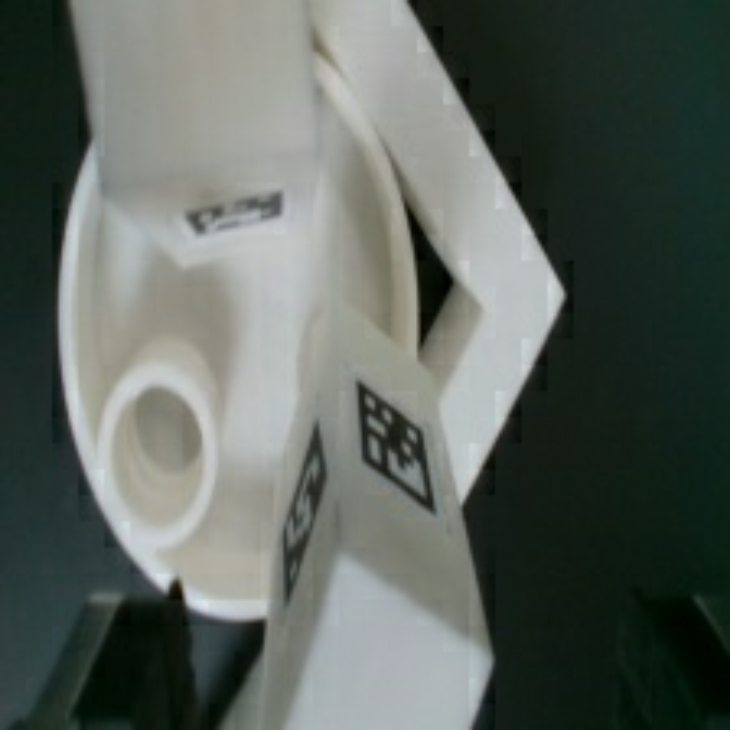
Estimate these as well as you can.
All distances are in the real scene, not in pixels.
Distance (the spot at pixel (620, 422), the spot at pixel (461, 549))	0.127 m
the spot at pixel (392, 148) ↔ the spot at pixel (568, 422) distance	0.105 m
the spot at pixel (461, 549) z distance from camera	0.116 m
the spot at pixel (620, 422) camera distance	0.212 m
